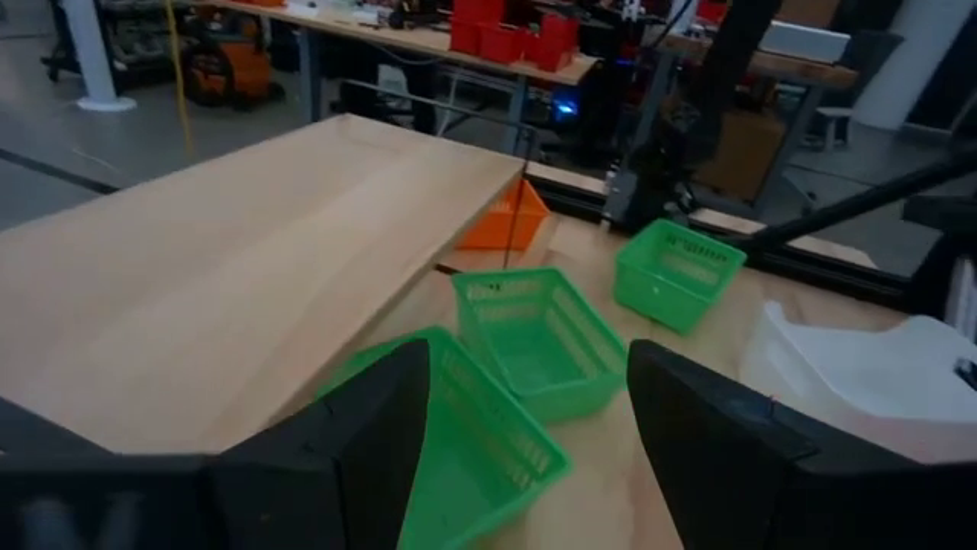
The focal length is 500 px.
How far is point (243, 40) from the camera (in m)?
3.451
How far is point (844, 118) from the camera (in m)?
3.390
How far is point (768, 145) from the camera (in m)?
2.244
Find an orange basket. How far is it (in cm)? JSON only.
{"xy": [483, 242], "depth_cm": 61.1}
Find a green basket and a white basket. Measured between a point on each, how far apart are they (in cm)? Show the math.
Green basket: pixel (535, 330), depth ≈ 50.0 cm
White basket: pixel (870, 381), depth ≈ 47.5 cm
Offset across the image ≈ 32.8 cm
Depth offset = 50.0 − 47.5 = 2.5 cm
Total distance = √(offset across the image² + depth offset²) = √(32.8² + 2.5²) = 32.9 cm
